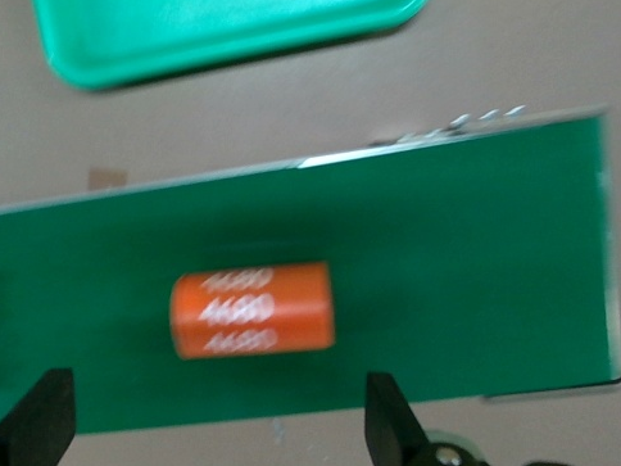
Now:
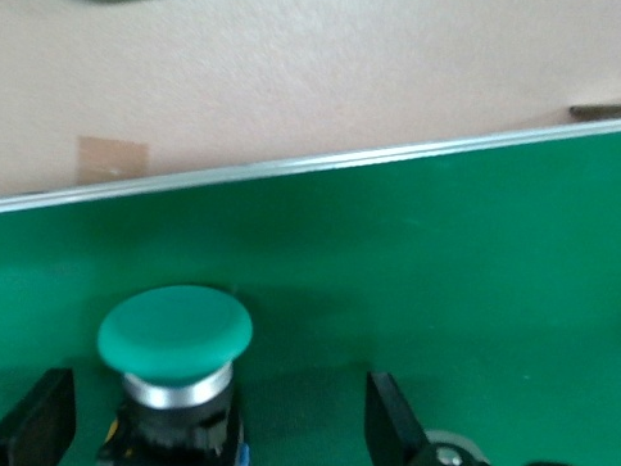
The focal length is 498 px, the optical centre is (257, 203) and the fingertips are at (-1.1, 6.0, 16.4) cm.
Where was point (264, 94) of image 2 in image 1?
[191, 140]
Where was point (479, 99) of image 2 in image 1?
[315, 138]
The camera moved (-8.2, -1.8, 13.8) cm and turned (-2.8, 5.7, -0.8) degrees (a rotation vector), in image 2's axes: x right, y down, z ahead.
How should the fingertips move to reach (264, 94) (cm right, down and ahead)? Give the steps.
Same point in image 1: (191, 140)
Lens distortion: small
Corrected for the turn = (191, 140) rotated by (2.8, -5.7, 0.8) degrees = (140, 112)
Shift in x = 140 - 264 = -124 px
Pixels from centre = 140 - 257 = -117 px
Depth = (focal length × move right - pixels from centre × move ahead) / shift = (498 × (-8.2) - (-117) × 13.8) / (-124) = (-4083.6 - (-1614.6)) / (-124) = -2469 / (-124) = 19.9 cm
Right of the camera = (x - centre x) × depth / focal length = (264 - 257) × 19.9 / 498 = 0.3 cm
Down from the camera = (y - centre y) × depth / focal length = (94 - 203) × 19.9 / 498 = -4.4 cm
From the fingertips = (right, down, depth) - fingertips = (0.3, -4.4, 19.9) - (-1.1, 6.0, 16.4) = (1.4, -10.4, 3.5) cm
Between the fingers? no
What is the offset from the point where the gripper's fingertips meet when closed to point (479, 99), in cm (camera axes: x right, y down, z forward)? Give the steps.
Same point in image 1: (315, 138)
Lens distortion: small
Corrected for the turn = (315, 138) rotated by (2.8, -5.7, 0.8) degrees = (267, 114)
Shift in x = 267 - 479 = -212 px
Pixels from centre = 267 - 257 = 10 px
Depth = (focal length × move right - pixels from centre × move ahead) / shift = (498 × (-8.2) - 10 × 13.8) / (-212) = (-4083.6 - 138) / (-212) = -4221.6 / (-212) = 19.9 cm
Right of the camera = (x - centre x) × depth / focal length = (479 - 257) × 19.9 / 498 = 8.9 cm
Down from the camera = (y - centre y) × depth / focal length = (99 - 203) × 19.9 / 498 = -4.2 cm
From the fingertips = (right, down, depth) - fingertips = (8.9, -4.2, 19.9) - (-1.1, 6.0, 16.4) = (10.0, -10.2, 3.5) cm
Between the fingers? no
